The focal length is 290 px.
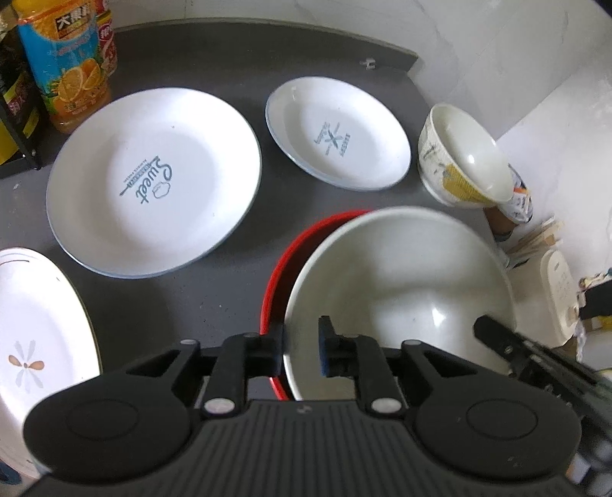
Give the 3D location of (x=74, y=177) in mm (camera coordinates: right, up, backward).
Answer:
(-218, 72, -198)

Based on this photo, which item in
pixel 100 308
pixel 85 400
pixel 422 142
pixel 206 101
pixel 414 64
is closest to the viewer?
pixel 85 400

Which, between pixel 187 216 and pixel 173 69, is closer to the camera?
pixel 187 216

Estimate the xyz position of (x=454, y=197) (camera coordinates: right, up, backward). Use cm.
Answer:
(17.9, 6.7, -29.9)

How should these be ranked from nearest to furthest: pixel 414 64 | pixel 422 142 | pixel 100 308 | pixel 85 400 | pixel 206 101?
1. pixel 85 400
2. pixel 100 308
3. pixel 206 101
4. pixel 422 142
5. pixel 414 64

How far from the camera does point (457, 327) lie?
0.171 m

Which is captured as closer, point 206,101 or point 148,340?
point 148,340

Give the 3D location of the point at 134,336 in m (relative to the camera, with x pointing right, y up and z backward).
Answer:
(-0.137, -0.068, -0.194)

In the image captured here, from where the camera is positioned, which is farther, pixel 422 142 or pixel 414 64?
pixel 414 64

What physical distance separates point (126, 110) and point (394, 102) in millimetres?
382

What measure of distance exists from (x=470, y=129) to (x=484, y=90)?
353 mm

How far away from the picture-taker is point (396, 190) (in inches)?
12.72

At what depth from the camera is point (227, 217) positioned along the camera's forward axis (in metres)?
0.226

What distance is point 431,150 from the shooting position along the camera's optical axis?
28.8 cm

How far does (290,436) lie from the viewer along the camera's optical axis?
0.050 meters

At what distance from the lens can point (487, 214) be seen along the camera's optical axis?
24.63 inches

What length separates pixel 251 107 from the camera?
0.304 meters

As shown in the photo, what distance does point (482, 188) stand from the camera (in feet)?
1.083

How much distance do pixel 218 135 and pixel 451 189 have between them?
0.261 meters

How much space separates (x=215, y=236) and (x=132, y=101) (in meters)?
0.184

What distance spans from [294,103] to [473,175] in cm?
26.5

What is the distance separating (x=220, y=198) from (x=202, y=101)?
111mm

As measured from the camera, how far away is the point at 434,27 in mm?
353
